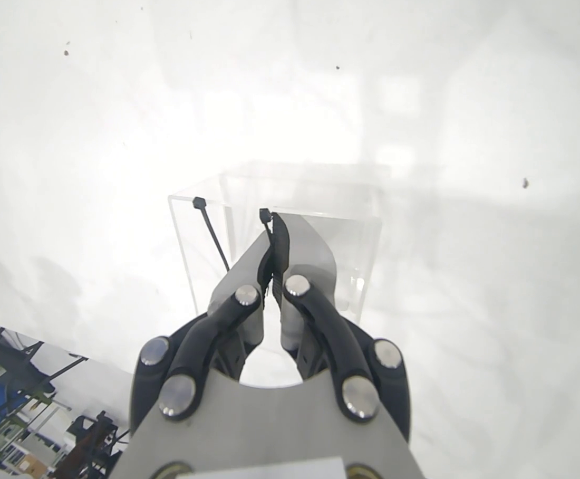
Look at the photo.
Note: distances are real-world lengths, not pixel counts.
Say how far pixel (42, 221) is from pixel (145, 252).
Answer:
Approximately 4.8 inches
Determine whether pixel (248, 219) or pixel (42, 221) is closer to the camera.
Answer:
Pixel (248, 219)
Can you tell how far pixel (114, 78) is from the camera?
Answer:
Approximately 5.0 inches
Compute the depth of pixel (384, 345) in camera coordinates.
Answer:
Approximately 2.7 inches
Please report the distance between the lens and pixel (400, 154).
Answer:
Approximately 4.4 inches
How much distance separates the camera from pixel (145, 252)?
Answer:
Approximately 7.7 inches
